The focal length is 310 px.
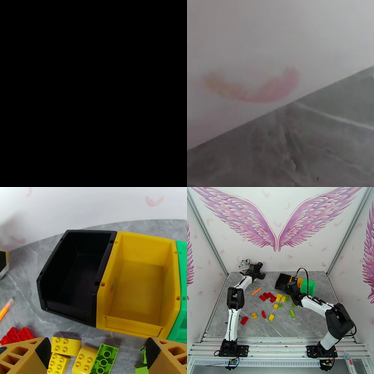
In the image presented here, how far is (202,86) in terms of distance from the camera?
7.53 inches

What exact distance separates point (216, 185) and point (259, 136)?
49mm

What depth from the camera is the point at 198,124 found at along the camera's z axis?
0.220 m

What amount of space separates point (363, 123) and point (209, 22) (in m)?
0.119

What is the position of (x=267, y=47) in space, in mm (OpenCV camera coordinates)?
(-8, -27, 183)

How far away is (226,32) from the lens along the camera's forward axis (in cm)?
16.5

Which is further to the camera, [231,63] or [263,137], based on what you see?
[263,137]

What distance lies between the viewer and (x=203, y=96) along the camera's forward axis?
0.656 feet

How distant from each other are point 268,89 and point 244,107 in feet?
0.072

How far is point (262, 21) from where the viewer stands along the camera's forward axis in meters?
0.167

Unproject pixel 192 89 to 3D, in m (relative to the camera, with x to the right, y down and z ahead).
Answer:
(-0.056, -0.003, 0.192)

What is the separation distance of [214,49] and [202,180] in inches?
4.10

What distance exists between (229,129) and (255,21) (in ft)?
0.326

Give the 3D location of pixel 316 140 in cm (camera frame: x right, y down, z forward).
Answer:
(2.4, 3.2, 20.9)

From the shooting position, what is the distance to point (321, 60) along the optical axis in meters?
0.204

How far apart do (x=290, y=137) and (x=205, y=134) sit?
66 millimetres

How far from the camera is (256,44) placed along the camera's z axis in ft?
0.584

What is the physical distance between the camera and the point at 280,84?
8.37 inches

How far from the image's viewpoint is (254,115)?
23.1 centimetres
